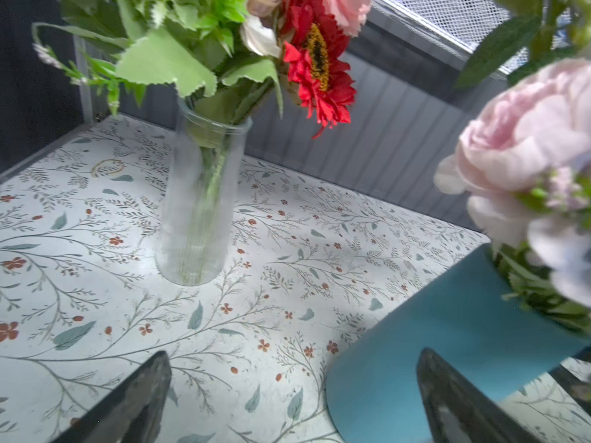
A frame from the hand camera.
How far away does the spot at pixel 235,420 sit from the point where this was shot? [millimetres] Return JSON. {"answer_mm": 233}
How far away does the spot at pixel 262,191 sit from the point where this was shot? [millimetres] Return JSON. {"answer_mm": 531}
How far away does the spot at pixel 150,166 sit from the point where this was shot? [millimetres] Return JSON. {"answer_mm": 453}
How far away does the spot at pixel 132,296 sit from the point where this was shot? [millimetres] Return JSON. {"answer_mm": 278}
